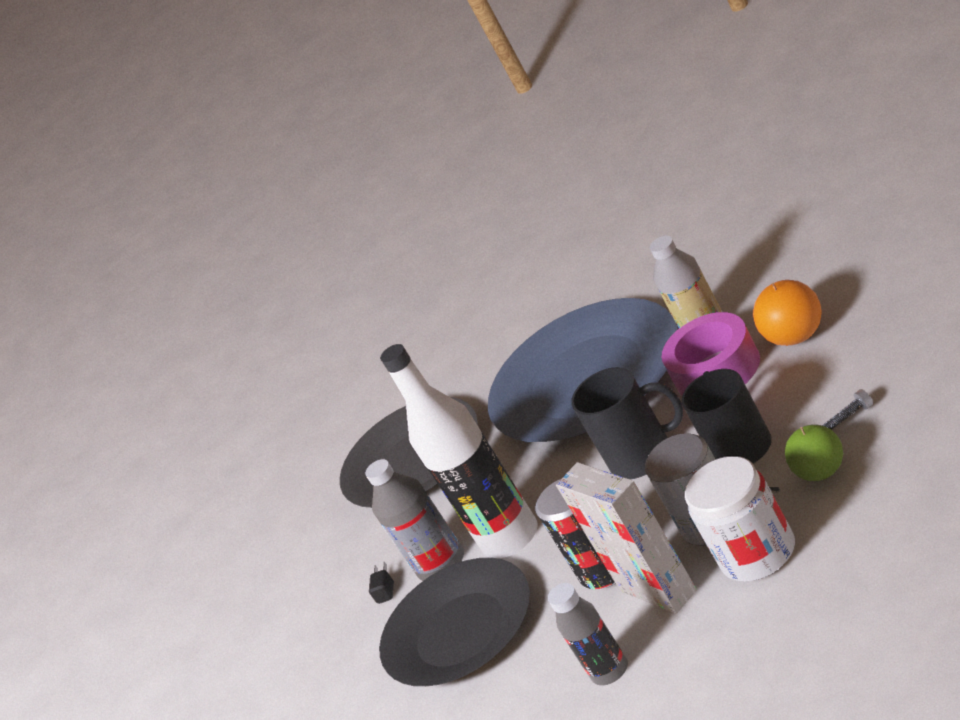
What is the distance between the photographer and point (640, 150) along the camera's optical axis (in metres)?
2.882

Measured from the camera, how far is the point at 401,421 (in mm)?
2601

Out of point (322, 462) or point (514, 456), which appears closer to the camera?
point (514, 456)

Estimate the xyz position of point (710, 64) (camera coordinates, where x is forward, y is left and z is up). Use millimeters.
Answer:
(2981, -355, 455)

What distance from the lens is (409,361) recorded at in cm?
217.5

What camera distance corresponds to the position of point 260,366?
2.919m

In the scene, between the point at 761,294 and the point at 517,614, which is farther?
the point at 761,294

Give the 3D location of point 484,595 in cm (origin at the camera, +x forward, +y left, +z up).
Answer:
(226.1, -0.5, -27.5)

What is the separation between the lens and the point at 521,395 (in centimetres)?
252.8

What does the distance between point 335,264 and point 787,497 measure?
43.59 inches

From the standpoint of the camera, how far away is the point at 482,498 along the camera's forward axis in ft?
7.386

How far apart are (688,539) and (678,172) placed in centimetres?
78.4

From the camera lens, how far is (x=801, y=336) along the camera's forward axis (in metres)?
2.321

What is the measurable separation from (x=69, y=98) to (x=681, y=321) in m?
2.148

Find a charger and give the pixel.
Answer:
(381, 585)

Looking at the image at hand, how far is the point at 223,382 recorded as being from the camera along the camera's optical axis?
2.934 m

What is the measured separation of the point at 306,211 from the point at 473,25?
51.9 centimetres

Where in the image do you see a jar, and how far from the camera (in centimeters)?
(739, 519), 202.0 centimeters

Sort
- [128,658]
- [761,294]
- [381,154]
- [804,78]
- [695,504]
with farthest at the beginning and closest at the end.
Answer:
[381,154] → [804,78] → [128,658] → [761,294] → [695,504]
